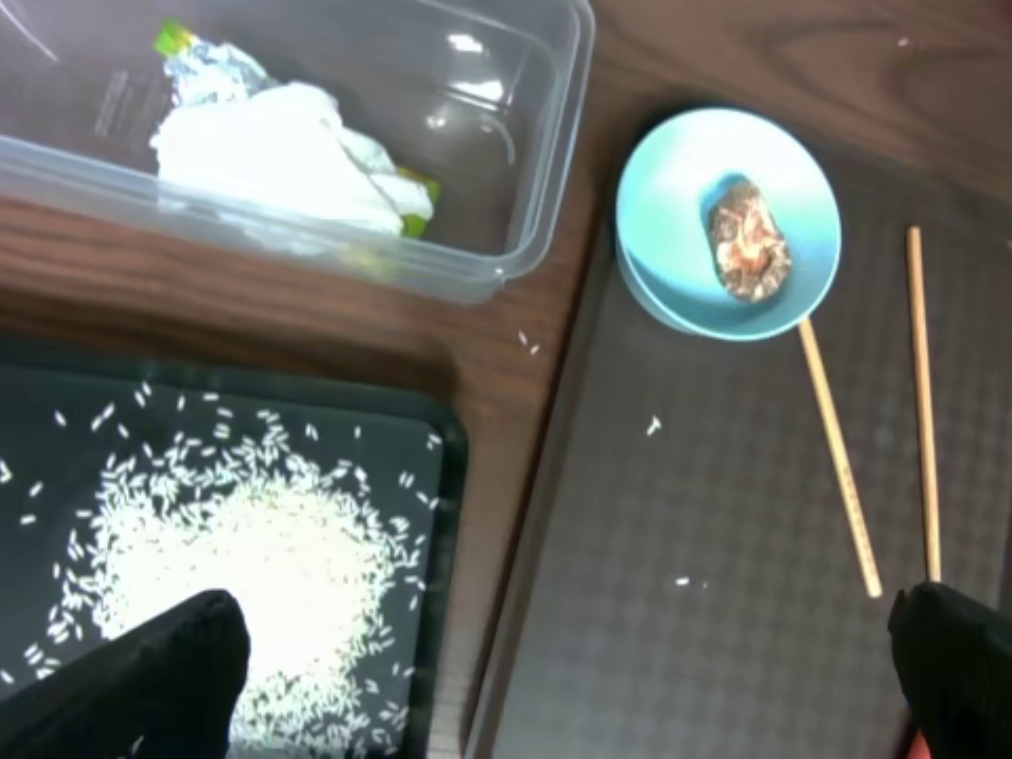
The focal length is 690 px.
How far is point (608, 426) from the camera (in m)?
0.365
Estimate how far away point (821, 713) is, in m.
0.367
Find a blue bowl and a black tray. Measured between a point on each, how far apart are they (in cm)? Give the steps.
Blue bowl: at (715, 146), depth ≈ 37.5 cm
Black tray: at (690, 644), depth ≈ 35.8 cm
Gap in the image plane ≈ 26.7 cm
Depth gap = 37.5 - 35.8 = 1.7 cm
Straight-line distance = sqrt(gap in the image plane^2 + depth gap^2) = sqrt(26.7^2 + 1.7^2) = 26.8 cm
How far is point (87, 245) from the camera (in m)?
0.327
